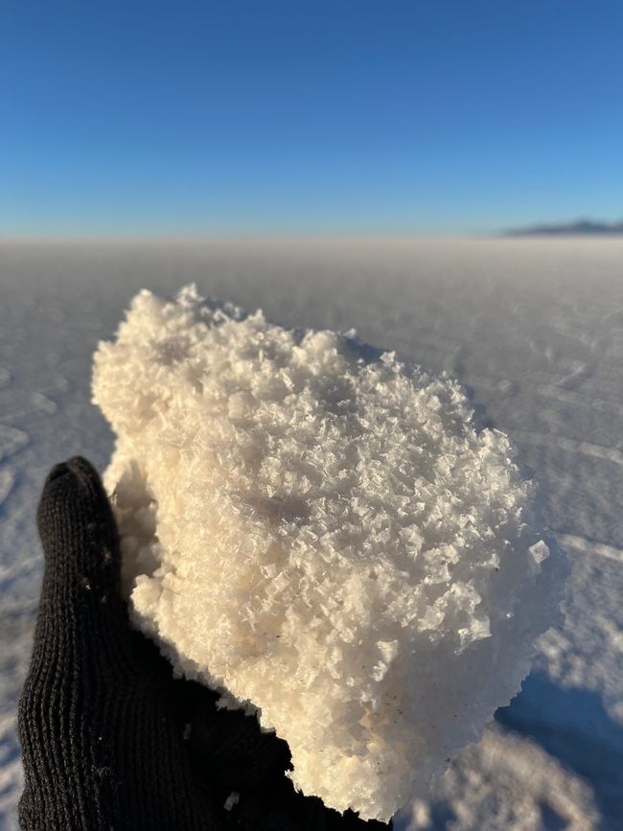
the salt crust chunk distance from lens - 16.6cm.
the salt crust chunk len - 13.5cm.
the salt crust chunk est. width - 9.4cm.
